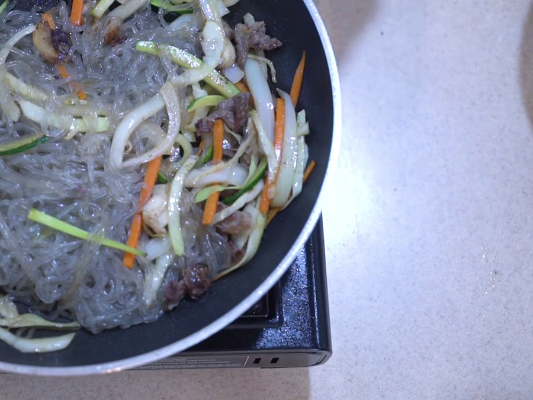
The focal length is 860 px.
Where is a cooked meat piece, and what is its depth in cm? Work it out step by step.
Position in the image: (228, 114)
Opposite edges: (198, 130), (249, 104)
Apparent size = sqrt((249 - 198)^2 + (130 - 104)^2) = 57 px
Actual size: about 3.0 cm
Distance from the camera = focal length * actual size / apparent size = 860 * 3.0 / 57 = 45.3 cm
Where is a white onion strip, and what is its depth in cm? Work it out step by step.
Position in the image: (287, 153)
Opposite edges: (283, 205), (290, 96)
Apparent size = sqrt((290 - 283)^2 + (205 - 96)^2) = 109 px
Actual size: about 5.8 cm
Distance from the camera = focal length * actual size / apparent size = 860 * 5.8 / 109 = 45.8 cm
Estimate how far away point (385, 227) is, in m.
0.571
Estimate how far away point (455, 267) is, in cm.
56.3
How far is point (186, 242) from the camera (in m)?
0.452
